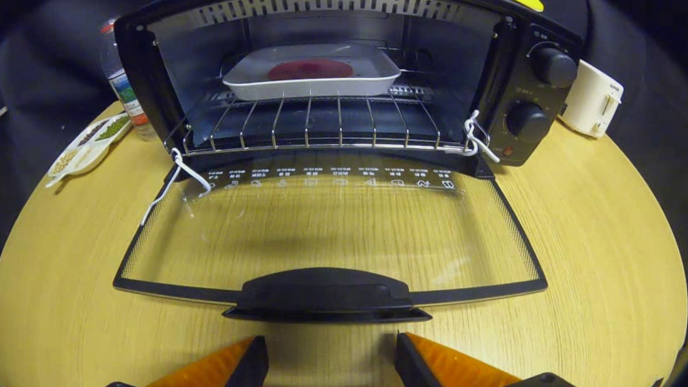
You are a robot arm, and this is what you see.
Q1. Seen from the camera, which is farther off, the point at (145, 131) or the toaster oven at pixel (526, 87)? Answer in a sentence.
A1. Checking the point at (145, 131) against the toaster oven at pixel (526, 87), the farther from the camera turns out to be the point at (145, 131).

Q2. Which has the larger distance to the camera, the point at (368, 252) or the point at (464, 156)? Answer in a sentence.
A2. Of the two, the point at (368, 252) and the point at (464, 156), the farther is the point at (464, 156).

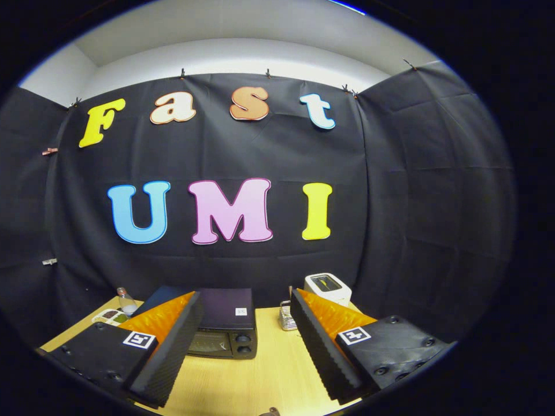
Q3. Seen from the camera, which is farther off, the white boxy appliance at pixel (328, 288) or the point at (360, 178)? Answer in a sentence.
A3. Checking the white boxy appliance at pixel (328, 288) against the point at (360, 178), the farther from the camera turns out to be the point at (360, 178).

